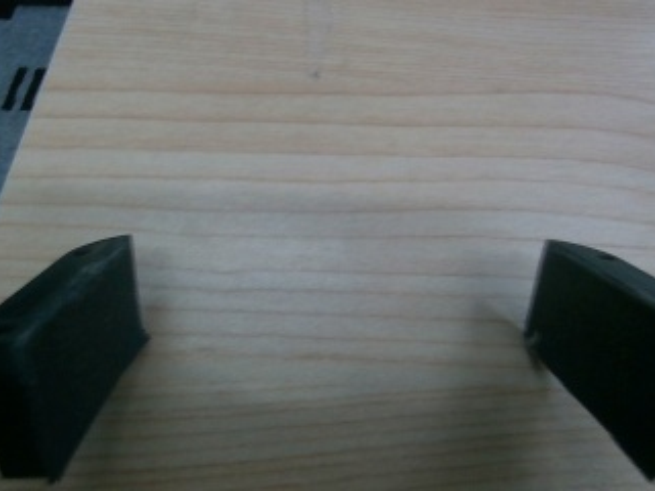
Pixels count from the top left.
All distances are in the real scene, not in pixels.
How much is the distance from the spot at pixel <129, 334> to the spot at pixel <387, 91>?

9.8cm.

The spot at pixel <306, 242> — depth?

11.1cm.

How much distance separates the camera from the spot at pixel <324, 350>?

10.0cm.

Quick one: depth of the spot at pixel <119, 316>?

7.9cm.

Is the spot at pixel <377, 373> nearer to the camera than the spot at pixel <387, 91>, or the other way round?

The spot at pixel <377, 373>.

What's the z-distance of the spot at pixel <279, 442> from the camera?

9.1cm.

Tell me if the spot at pixel <129, 334> is beyond 20cm from the camera.

Nope.

Could you work out the distance between the spot at pixel <306, 242> and the spot at pixel <119, 316>?

4.8cm.

